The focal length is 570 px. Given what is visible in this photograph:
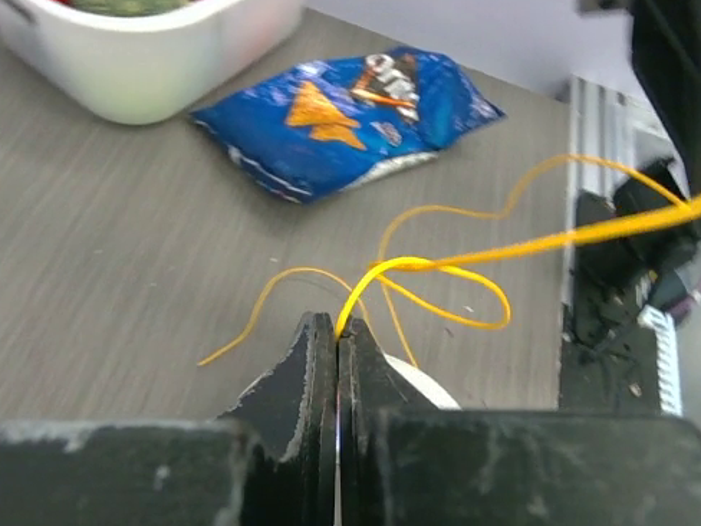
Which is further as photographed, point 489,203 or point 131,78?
point 489,203

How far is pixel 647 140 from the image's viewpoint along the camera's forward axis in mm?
747

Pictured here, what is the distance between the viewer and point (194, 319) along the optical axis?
479 millimetres

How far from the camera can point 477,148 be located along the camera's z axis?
2.177 feet

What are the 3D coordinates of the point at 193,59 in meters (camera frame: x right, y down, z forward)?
(-0.145, -0.188, 0.515)

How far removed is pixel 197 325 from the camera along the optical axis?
1.564ft

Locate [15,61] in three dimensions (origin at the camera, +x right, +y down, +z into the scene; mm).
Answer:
(-345, -208, 571)

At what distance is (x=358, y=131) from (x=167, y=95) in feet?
0.64

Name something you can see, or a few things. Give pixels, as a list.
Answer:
- wire (433, 262)

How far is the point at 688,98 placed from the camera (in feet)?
0.48

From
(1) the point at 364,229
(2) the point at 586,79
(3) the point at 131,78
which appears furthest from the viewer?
(2) the point at 586,79

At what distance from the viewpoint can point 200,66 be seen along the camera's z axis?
538 mm

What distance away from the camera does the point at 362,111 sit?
2.012ft

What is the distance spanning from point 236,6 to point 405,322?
12.92 inches

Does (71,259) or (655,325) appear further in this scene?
(655,325)

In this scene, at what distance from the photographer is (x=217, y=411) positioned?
446 millimetres

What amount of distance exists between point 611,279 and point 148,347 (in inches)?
17.66

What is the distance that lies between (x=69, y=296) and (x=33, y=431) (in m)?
0.48
